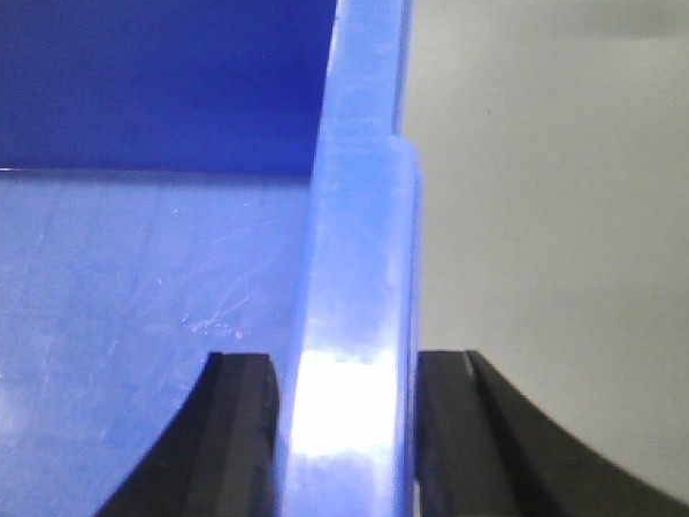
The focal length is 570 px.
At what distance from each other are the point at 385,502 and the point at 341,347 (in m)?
0.026

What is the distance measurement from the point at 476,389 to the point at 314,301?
0.033 metres

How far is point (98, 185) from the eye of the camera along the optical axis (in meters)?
0.326

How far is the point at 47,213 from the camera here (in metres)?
0.331

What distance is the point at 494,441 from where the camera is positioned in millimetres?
89

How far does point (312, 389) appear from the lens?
0.322 feet

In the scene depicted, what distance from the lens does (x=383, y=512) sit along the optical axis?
0.286 feet

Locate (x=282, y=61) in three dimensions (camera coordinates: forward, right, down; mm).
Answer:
(226, -25, -79)

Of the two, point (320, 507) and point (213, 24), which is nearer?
point (320, 507)

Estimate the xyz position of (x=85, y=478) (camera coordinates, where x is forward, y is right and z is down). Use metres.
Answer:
(0.261, -0.117, 0.099)

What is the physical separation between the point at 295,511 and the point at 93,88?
0.221m

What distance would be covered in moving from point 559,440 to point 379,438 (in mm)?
28

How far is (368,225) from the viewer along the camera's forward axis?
4.51 inches

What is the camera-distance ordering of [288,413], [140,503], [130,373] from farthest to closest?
[130,373] > [288,413] > [140,503]

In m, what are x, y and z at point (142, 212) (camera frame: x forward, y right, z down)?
(0.313, -0.112, -0.026)

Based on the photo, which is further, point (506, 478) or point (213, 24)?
point (213, 24)

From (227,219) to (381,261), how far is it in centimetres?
21.3

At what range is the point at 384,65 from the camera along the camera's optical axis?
0.127m

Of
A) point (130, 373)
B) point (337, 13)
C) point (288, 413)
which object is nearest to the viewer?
point (288, 413)

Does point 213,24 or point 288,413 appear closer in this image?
point 288,413

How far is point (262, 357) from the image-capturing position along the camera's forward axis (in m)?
0.106

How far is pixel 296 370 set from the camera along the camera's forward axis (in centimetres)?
10.0

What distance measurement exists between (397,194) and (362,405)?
44 mm
